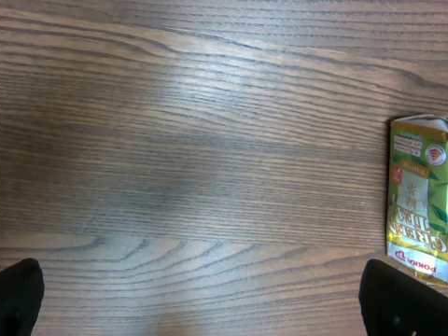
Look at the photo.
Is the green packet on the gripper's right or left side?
Right
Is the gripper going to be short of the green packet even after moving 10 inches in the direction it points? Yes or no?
No
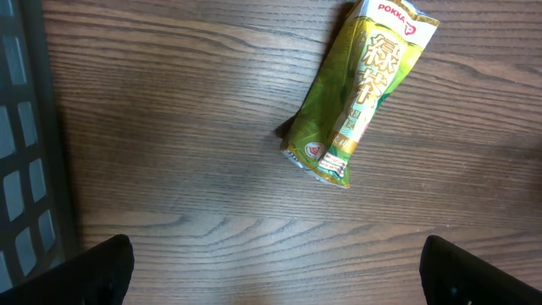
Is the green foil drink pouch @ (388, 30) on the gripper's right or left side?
Right
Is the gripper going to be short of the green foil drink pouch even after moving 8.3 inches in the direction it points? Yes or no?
No
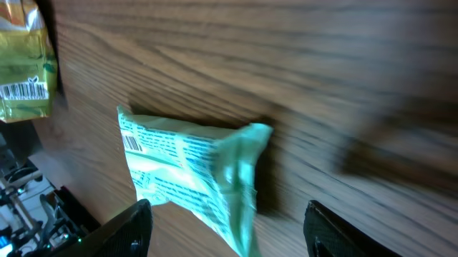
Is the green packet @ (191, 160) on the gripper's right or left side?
Left
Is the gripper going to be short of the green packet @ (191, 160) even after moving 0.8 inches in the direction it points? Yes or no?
Yes
